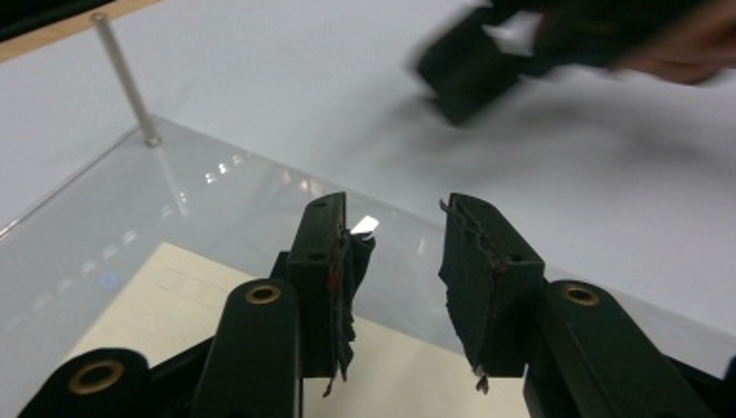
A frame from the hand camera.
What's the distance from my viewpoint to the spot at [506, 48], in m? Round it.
0.17 m

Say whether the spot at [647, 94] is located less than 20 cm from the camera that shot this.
no

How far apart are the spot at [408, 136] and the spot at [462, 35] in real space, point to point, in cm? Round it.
6 cm

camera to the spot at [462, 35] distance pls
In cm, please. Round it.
20 cm

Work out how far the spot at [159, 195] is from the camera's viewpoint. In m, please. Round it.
0.20 m

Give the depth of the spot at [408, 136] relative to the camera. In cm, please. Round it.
24 cm

